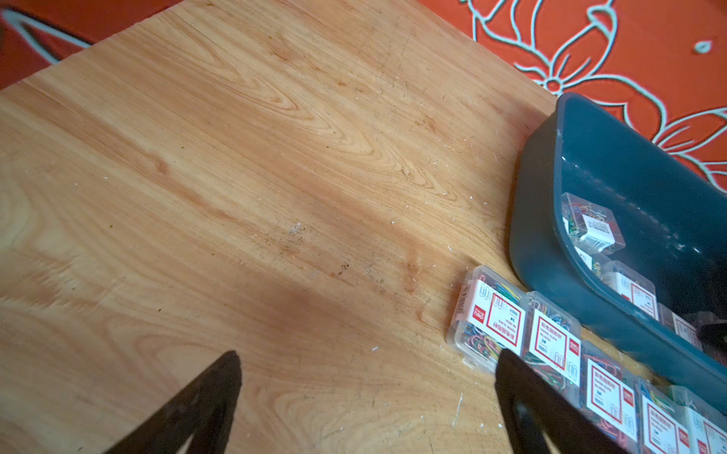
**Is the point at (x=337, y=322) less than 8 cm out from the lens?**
no

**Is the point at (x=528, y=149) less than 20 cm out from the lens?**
no

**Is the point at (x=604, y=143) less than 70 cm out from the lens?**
yes

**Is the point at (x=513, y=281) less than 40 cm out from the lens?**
yes

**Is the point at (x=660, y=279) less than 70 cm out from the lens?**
yes

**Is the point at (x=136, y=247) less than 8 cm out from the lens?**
no

